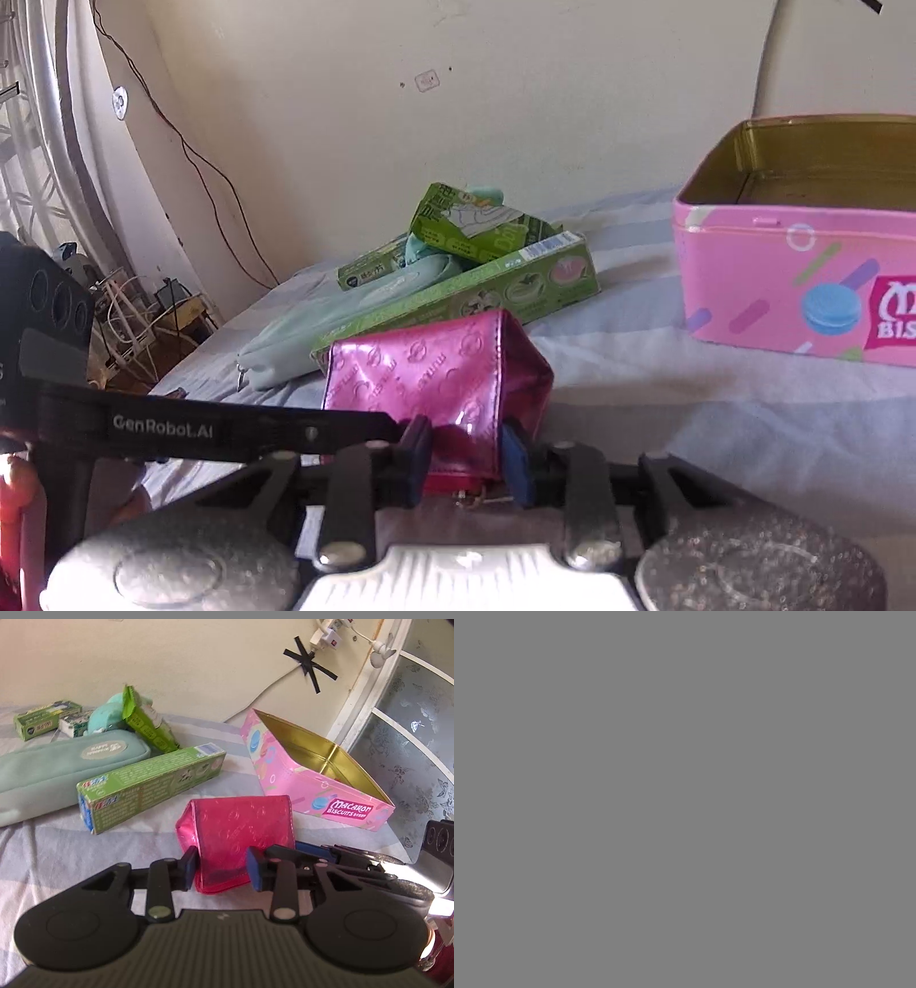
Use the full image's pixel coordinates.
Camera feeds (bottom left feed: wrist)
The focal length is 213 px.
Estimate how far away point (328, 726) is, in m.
0.67
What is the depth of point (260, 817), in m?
0.17
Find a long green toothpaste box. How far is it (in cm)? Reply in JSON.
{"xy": [148, 786], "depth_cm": 19.4}
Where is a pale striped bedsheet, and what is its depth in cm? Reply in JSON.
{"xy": [57, 842], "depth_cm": 14.1}
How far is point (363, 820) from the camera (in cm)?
33.7
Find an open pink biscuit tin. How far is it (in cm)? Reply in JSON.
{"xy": [335, 789], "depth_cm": 28.3}
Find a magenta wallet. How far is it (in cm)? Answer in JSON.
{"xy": [236, 829], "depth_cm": 15.5}
